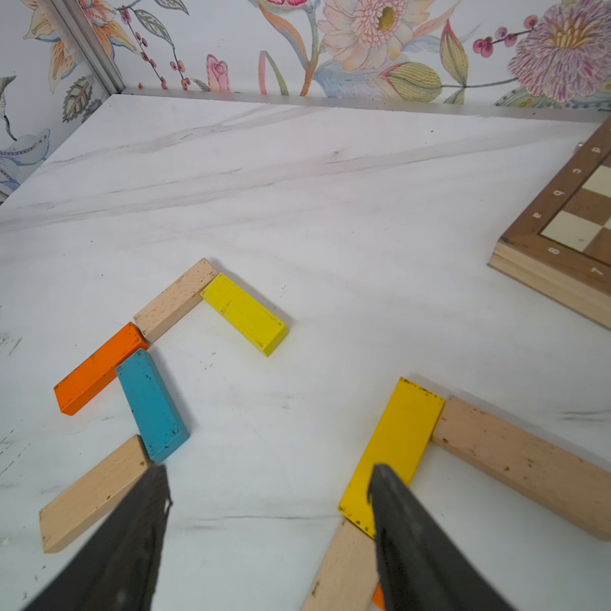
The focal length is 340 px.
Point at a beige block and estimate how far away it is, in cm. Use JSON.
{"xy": [98, 491], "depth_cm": 25.4}
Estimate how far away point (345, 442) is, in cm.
23.9
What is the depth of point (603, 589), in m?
0.172
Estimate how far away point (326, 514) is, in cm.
22.1
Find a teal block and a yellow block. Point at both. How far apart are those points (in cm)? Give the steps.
Teal block: pixel (162, 427), depth ≈ 26.5 cm
Yellow block: pixel (404, 431), depth ≈ 21.9 cm
Gap across the image ≈ 16.9 cm
Depth gap = 26.5 − 21.9 = 4.6 cm
Straight-line distance = √(gap across the image² + depth gap²) = √(16.9² + 4.6²) = 17.5 cm
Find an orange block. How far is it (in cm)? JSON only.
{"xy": [94, 374], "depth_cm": 31.1}
